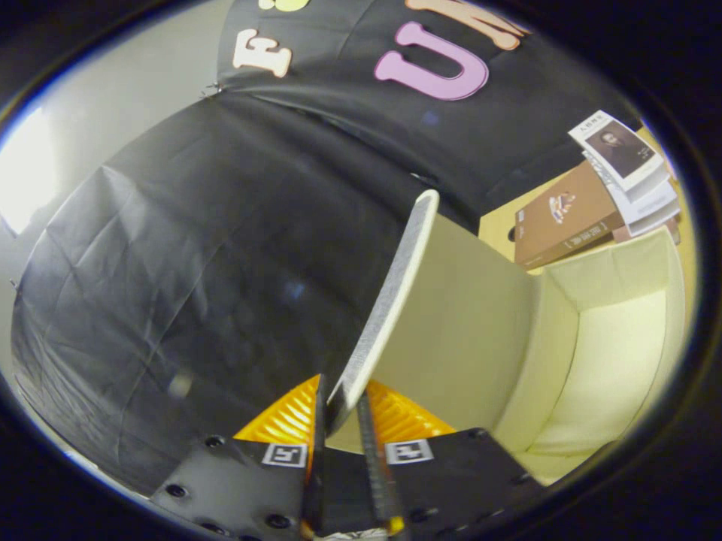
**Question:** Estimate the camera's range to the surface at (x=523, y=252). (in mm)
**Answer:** 467 millimetres

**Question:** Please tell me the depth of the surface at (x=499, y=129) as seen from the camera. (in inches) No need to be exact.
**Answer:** 22 inches

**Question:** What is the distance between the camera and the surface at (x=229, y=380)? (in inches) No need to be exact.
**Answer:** 19 inches

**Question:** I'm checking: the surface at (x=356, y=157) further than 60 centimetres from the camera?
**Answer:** yes

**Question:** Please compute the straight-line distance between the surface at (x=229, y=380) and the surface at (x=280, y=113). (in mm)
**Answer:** 1014 millimetres

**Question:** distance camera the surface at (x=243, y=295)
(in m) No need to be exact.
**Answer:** 0.55 metres

